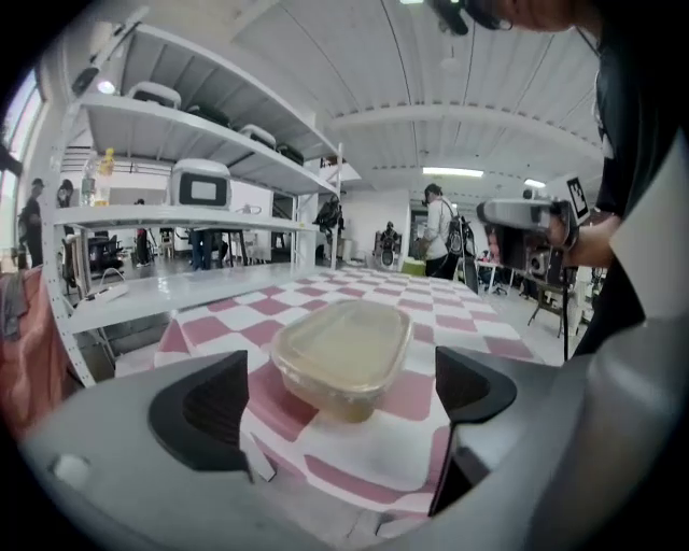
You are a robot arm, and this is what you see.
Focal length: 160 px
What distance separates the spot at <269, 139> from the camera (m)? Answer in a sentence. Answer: The estimated depth of the spot at <269, 139> from the camera is 0.99 m.
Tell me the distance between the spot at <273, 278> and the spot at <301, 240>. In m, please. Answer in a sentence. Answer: Measured point to point, the spot at <273, 278> and the spot at <301, 240> are 1.01 m apart.
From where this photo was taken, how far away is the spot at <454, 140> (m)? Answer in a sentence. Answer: The camera depth at the spot at <454, 140> is 2.27 m.
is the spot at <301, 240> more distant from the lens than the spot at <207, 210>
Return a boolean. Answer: true
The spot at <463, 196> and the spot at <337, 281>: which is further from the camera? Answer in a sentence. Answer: In this photo, of the spot at <463, 196> and the spot at <337, 281>, the more distant one is the spot at <463, 196>.
